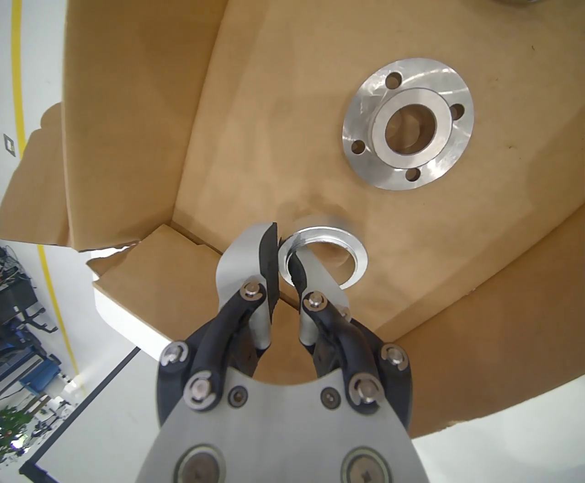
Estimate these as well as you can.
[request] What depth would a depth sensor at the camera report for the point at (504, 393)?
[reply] 89 mm
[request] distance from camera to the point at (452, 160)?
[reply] 94 mm
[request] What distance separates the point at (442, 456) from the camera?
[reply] 222 mm
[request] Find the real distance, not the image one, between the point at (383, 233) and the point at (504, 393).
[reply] 94 mm
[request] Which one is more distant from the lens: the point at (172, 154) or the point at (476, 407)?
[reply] the point at (172, 154)
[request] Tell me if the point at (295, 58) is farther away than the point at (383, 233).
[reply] no
